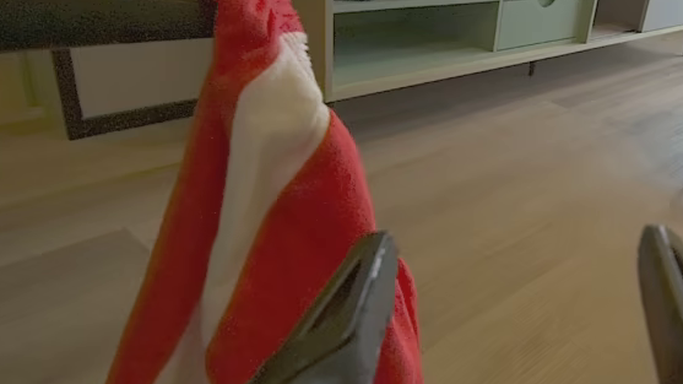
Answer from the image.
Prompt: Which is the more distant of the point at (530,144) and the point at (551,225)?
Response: point at (530,144)

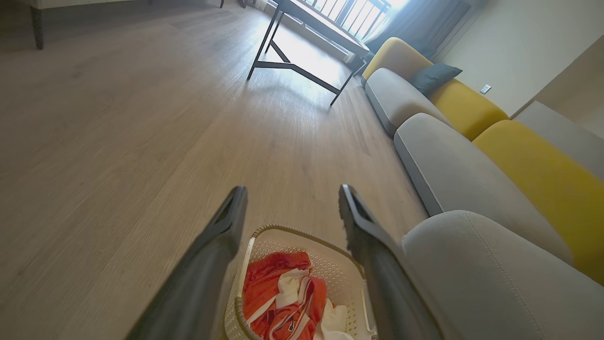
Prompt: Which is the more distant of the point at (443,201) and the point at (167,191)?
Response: point at (443,201)

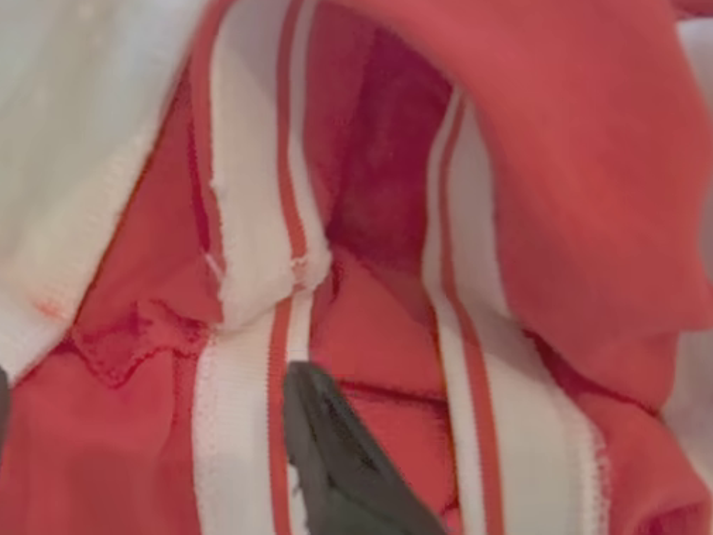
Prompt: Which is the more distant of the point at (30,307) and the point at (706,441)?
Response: point at (706,441)

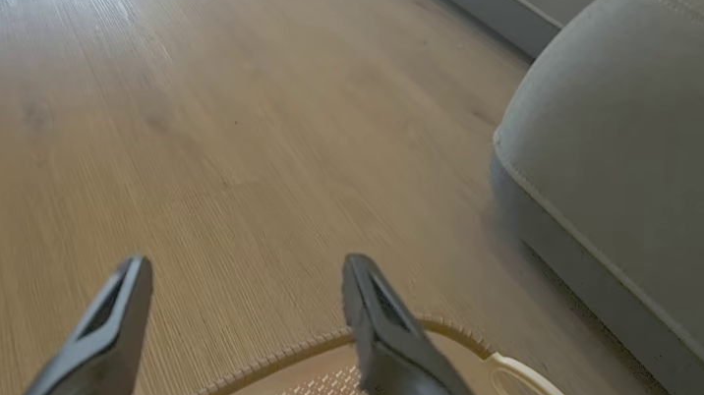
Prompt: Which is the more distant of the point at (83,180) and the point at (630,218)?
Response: point at (83,180)

